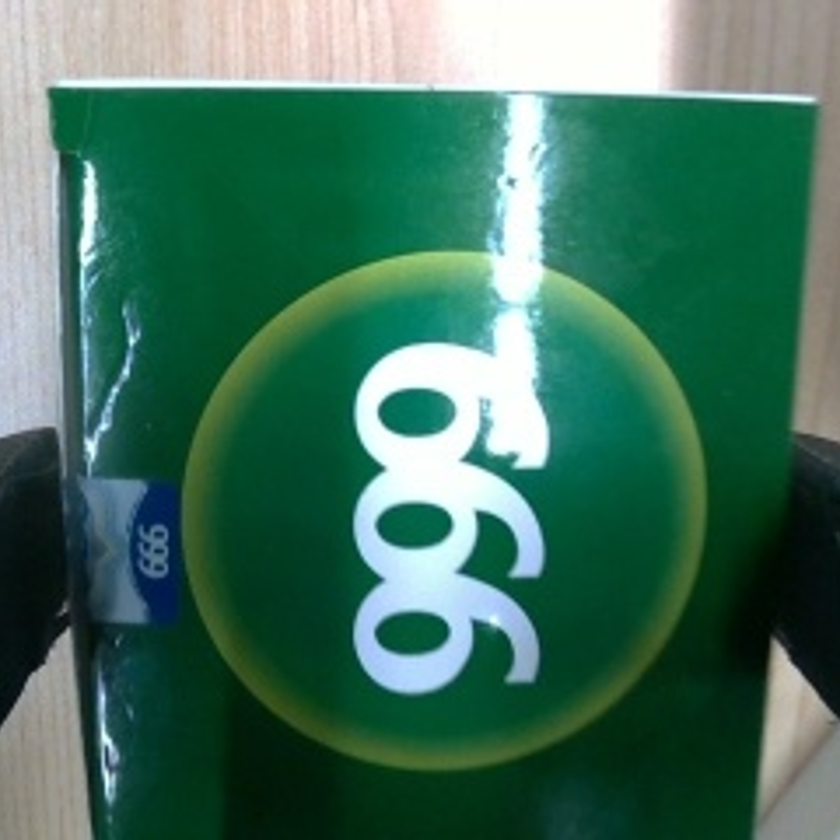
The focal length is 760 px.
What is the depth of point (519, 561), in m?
0.08
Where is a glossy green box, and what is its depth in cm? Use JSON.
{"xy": [432, 299], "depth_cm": 7.4}
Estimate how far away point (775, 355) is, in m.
0.08
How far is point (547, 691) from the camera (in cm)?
8.0
